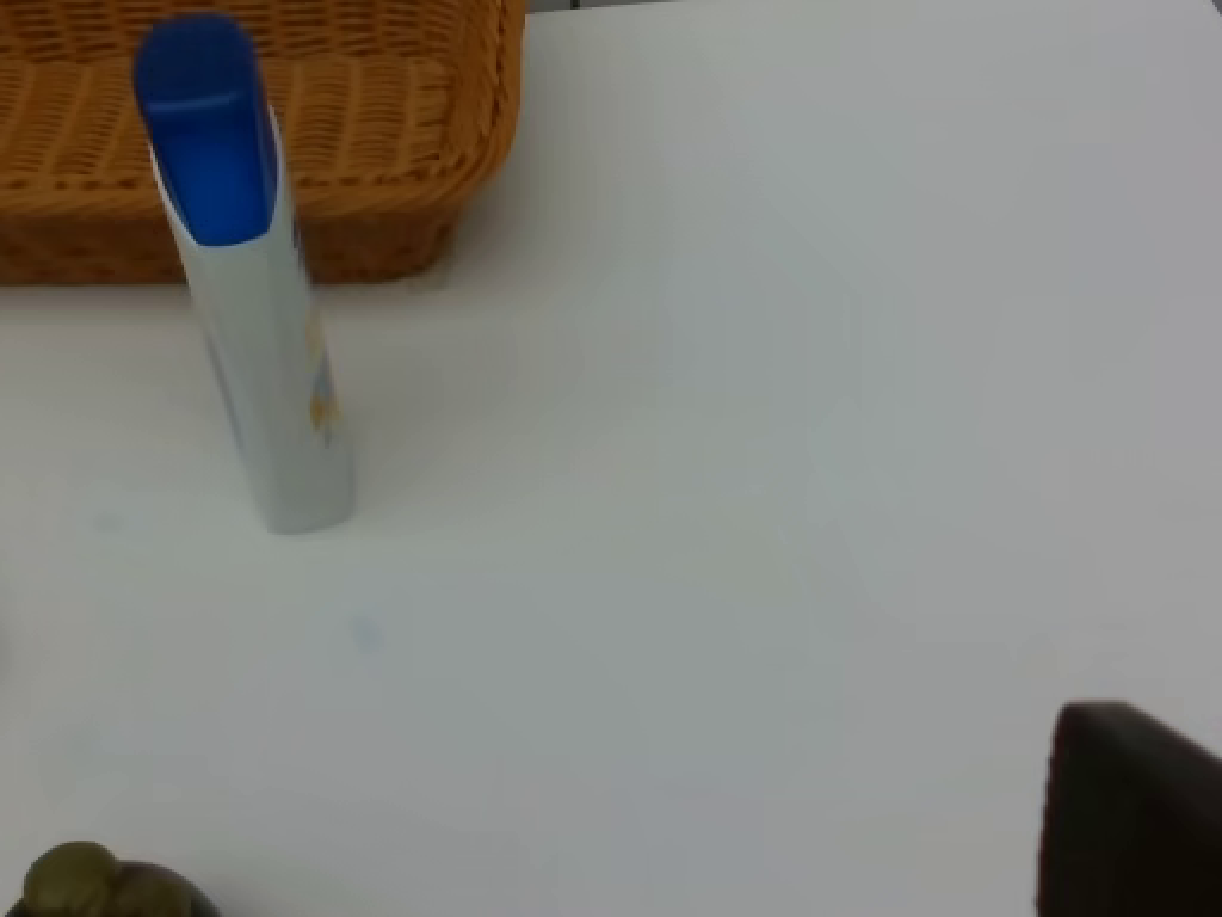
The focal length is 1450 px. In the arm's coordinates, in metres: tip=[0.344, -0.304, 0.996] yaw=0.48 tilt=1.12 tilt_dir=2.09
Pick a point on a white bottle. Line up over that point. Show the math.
White bottle: at (215, 146)
Where the gripper would land: below the image
Gap right in the image ≈ -0.065 m
Gap up in the image ≈ 0.229 m
Image right, in the arm's axes = (cos(yaw), sin(yaw)) = (cos(0.48), sin(0.48)) = (0.887, 0.462)
Image up, in the arm's axes = (-sin(yaw), cos(yaw)) = (-0.462, 0.887)
Move = gap right × image right + gap up × image up = -0.065 × (0.887, 0.462) + 0.229 × (-0.462, 0.887) = (-0.163, 0.173) m
Goal = tip + move = (0.344, -0.304) + (-0.163, 0.173) = (0.181, -0.131) m
Length of the move = √((-0.163)² + 0.173²) = 0.238 m
Lined up already (within 0.02 m)? 0.238 ≥ 0.02, so no
